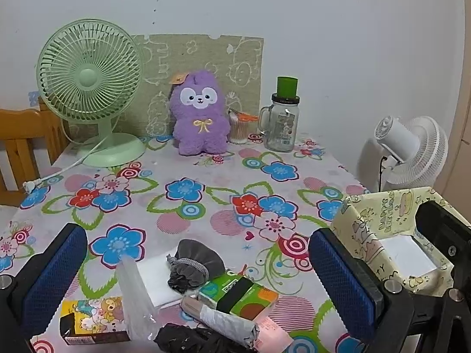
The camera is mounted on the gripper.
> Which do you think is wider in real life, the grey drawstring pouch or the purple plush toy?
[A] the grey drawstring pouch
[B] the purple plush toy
[B] the purple plush toy
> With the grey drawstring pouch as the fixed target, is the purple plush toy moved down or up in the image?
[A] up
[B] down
[B] down
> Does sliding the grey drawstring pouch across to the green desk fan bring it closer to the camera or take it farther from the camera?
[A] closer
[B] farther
[B] farther
